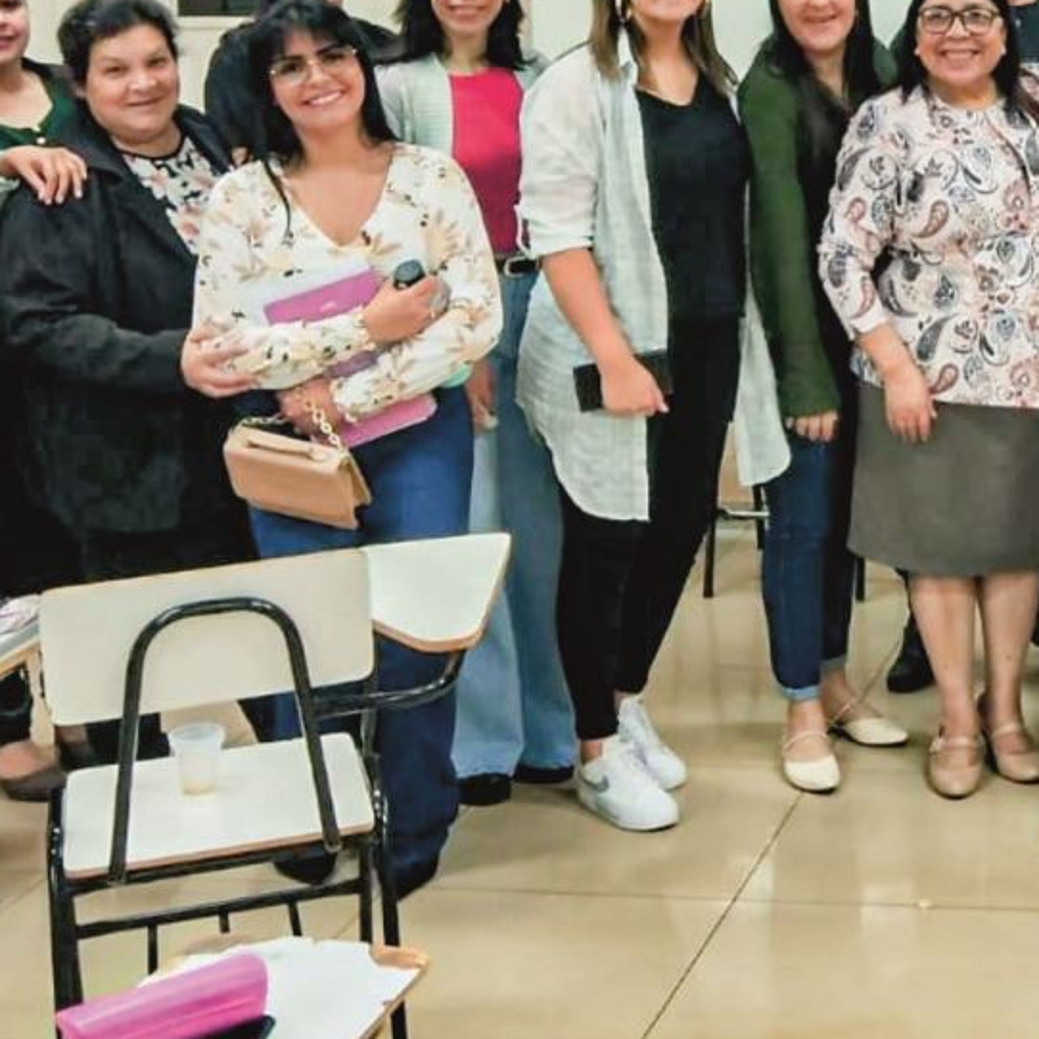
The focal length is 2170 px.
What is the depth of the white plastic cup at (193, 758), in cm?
257.6
